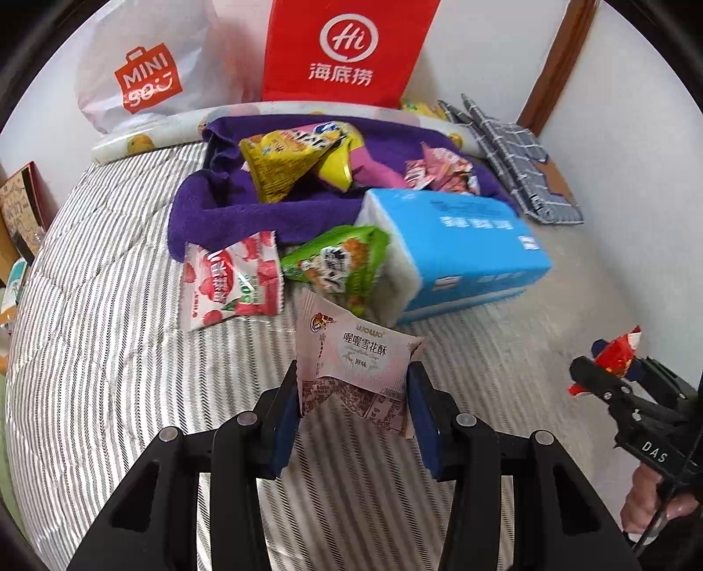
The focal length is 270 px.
### Locate the purple towel and estimate the distance from the camera (cm).
<211, 215>, 16.0 centimetres

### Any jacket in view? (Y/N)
N

### what depth is the point at <189, 96> at
Tell me briefly.
Roughly 22.7 centimetres.

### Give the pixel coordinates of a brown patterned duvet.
I don't see any brown patterned duvet in this image.

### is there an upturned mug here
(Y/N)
N

### Estimate the camera's range to the point at <530, 355>. Tell me briefly.
Roughly 20.1 centimetres.

